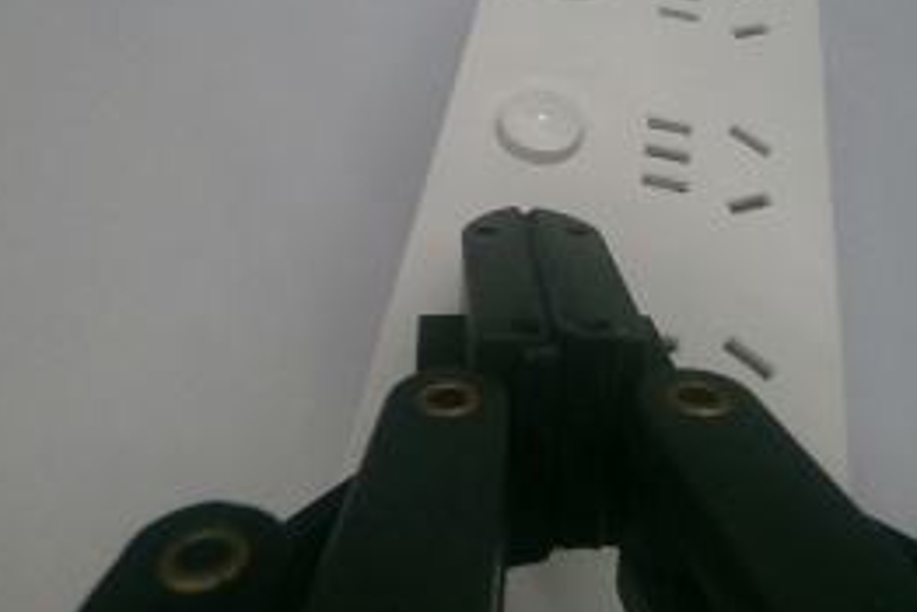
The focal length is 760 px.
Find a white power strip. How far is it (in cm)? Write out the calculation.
Pixel: (638, 117)
Edge pixels: (433, 175), (828, 186)
Size in the image = √((828 - 433)² + (186 - 175)²) = 395 px
Actual size ≈ 6.7 cm
Distance from the camera = focal length · actual size / size in the image = 760 · 6.7 / 395 = 12.9 cm
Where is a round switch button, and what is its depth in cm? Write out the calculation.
Pixel: (540, 120)
Edge pixels: (498, 125), (582, 125)
Size in the image = 582 - 498 = 84 px
Actual size ≈ 1.4 cm
Distance from the camera = focal length · actual size / size in the image = 760 · 1.4 / 84 = 12.7 cm
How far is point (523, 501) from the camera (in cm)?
7.4
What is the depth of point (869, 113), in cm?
18.4
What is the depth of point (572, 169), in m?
0.13
